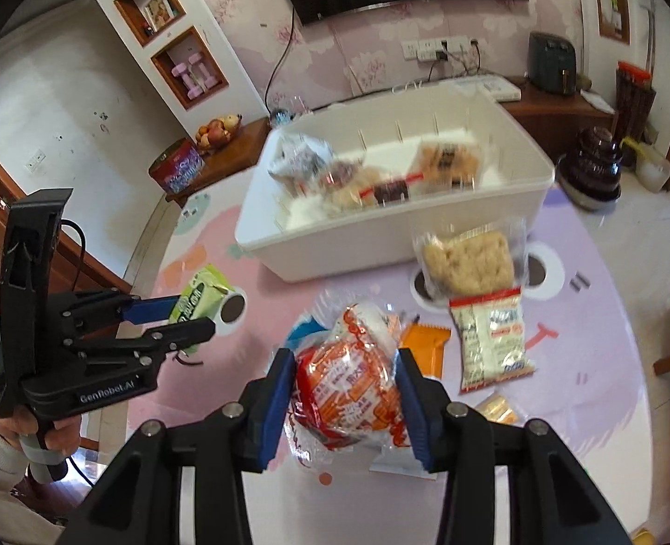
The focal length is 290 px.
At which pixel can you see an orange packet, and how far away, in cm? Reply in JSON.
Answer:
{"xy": [423, 347], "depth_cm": 21.5}

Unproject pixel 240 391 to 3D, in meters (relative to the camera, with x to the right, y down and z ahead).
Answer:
(-0.103, 0.126, 0.273)

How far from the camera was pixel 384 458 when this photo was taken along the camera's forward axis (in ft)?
0.614

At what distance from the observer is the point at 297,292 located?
0.316 metres

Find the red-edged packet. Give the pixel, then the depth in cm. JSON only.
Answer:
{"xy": [490, 338], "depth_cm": 20.1}

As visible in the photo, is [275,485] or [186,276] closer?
[275,485]

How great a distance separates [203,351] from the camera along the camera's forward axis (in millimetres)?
321

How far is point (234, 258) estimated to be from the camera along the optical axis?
0.390m

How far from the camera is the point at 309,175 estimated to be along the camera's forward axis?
0.383m

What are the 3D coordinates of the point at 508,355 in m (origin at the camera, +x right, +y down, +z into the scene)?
(0.137, 0.065, 0.187)

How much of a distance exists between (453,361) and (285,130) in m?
0.379

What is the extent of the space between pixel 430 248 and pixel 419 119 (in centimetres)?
25.4

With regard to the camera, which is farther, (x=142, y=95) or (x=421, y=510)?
(x=142, y=95)

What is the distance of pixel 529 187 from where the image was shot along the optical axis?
184 millimetres

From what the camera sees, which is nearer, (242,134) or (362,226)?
(362,226)

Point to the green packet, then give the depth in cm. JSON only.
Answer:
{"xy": [201, 298], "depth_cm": 17.9}

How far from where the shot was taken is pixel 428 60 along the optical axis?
3.332ft

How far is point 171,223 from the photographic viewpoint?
1.995m

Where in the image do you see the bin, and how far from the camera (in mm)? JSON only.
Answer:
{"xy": [388, 250], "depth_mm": 264}

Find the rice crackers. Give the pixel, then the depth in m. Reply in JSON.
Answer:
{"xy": [467, 264], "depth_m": 0.222}

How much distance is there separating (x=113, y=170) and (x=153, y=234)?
2.211 feet

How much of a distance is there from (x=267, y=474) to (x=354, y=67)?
1479 millimetres

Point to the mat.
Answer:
(574, 403)
